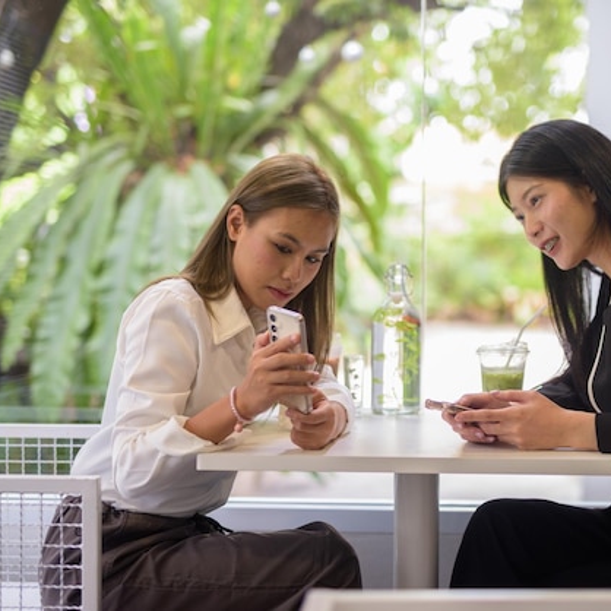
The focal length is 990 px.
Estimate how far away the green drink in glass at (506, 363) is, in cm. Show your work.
Edges: (476, 351), (529, 351)
True span ≈ 10.9 cm
Span in pixels = 529 - 476 = 53 px
Distance = focal length · true span / span in pixels = 990 · 10.9 / 53 = 203.6 cm
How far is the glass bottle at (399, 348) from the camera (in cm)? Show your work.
Edges: (395, 263), (395, 414)
True span ≈ 33.8 cm
Span in pixels = 414 - 263 = 151 px
Distance = focal length · true span / span in pixels = 990 · 33.8 / 151 = 221.6 cm
